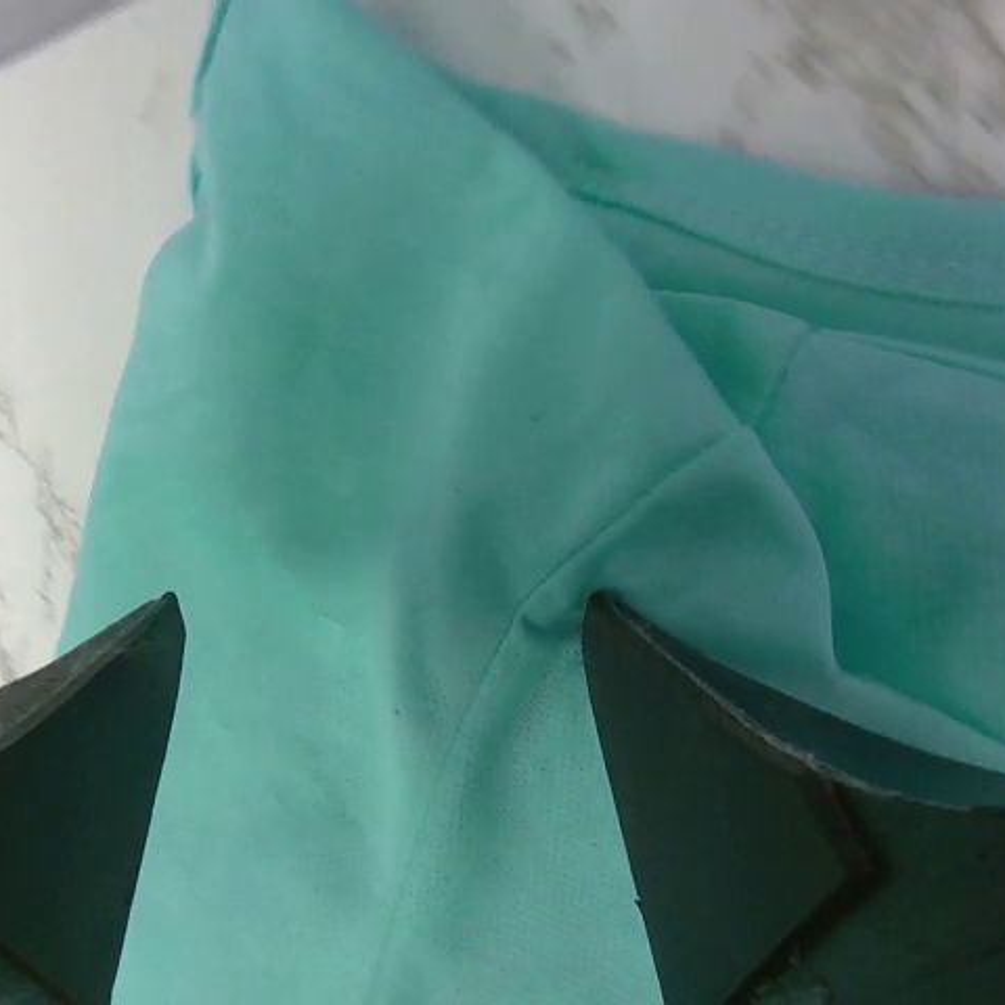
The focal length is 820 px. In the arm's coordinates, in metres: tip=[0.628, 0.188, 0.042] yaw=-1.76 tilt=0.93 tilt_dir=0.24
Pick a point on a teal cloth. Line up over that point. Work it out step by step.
Teal cloth: at (396, 419)
Where the gripper would land: (406, 610)
Error right in the picture ≈ -0.005 m
Error up in the picture ≈ 0.037 m
Picture right, in the arm's axes = (cos(yaw), sin(yaw)) = (cos(-1.76), sin(-1.76)) = (-0.188, -0.982)
Picture up, in the arm's axes = (-sin(yaw), cos(yaw)) = (0.982, -0.188)
Move = error right · picture right + error up · picture up = -0.005 · (-0.188, -0.982) + 0.037 · (0.982, -0.188) = (0.037, -0.002) m
New position = tip + move = (0.628, 0.188) + (0.037, -0.002) = (0.665, 0.186) m
Length of the move = √(0.037² + (-0.002)²) = 0.037 m
Lined up before moving (within 0.02 m)? 0.037 ≥ 0.02, so no
